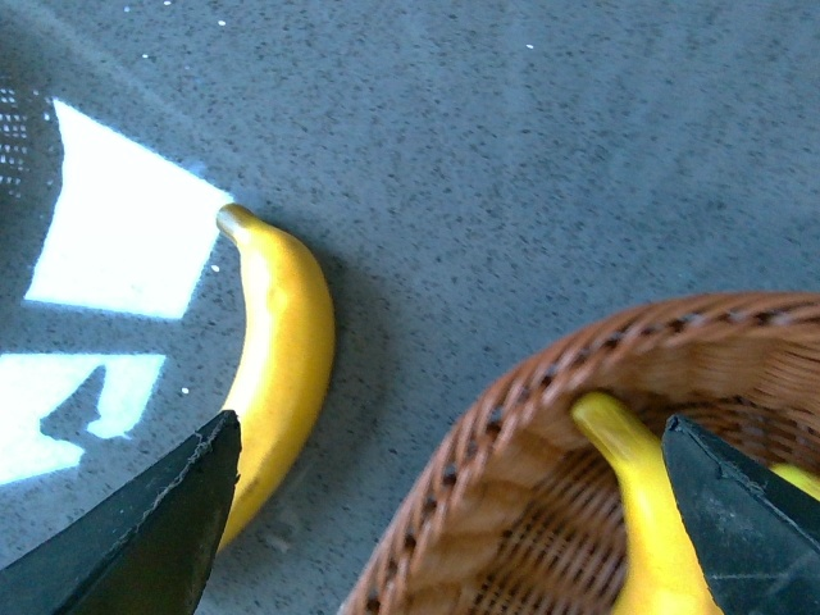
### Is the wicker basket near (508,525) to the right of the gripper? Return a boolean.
True

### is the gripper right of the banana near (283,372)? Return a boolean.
True

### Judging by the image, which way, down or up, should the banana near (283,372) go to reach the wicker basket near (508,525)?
Down

